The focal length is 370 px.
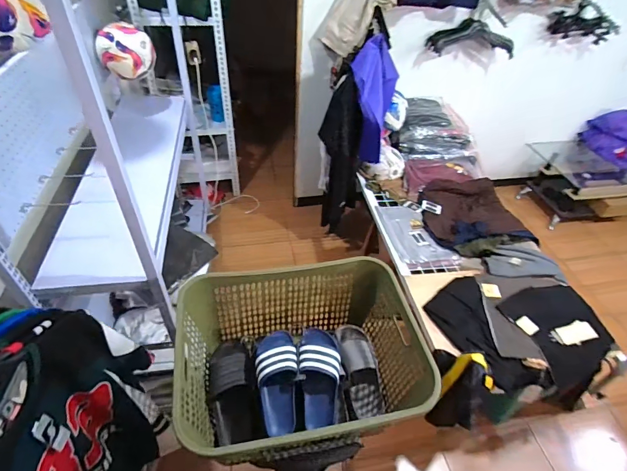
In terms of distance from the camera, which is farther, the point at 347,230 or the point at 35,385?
the point at 347,230

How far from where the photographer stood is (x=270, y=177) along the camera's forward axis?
2.695 m

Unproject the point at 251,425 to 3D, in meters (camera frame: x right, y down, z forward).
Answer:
(-0.153, 0.466, 0.911)

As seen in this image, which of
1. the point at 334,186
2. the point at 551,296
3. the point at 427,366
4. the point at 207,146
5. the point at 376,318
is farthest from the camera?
the point at 207,146

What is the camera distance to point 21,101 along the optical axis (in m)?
0.972

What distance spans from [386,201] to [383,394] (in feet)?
3.254

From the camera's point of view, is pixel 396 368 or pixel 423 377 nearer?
pixel 423 377

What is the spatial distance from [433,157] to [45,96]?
1.659 m

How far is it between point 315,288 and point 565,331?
0.864 meters

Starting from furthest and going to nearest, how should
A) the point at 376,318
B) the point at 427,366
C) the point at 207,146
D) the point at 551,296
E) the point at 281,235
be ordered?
the point at 207,146 > the point at 281,235 > the point at 551,296 > the point at 376,318 > the point at 427,366

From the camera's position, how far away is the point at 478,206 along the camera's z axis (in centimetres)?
173.2

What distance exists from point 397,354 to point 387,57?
1.193m

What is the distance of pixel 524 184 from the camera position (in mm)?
2494

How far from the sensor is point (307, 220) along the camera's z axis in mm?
2368

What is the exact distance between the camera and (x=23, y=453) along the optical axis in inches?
25.32

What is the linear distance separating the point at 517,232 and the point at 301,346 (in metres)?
1.092

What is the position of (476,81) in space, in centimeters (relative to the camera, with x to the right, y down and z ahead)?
(89.1, -83.9, 203.1)

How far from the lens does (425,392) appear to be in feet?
2.768

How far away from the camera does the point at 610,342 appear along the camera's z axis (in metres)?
1.225

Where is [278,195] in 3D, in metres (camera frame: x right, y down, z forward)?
(-0.243, -0.279, 2.581)

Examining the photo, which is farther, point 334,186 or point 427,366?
point 334,186

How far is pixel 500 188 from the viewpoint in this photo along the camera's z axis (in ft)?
8.521

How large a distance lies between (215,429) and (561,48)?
2278 millimetres
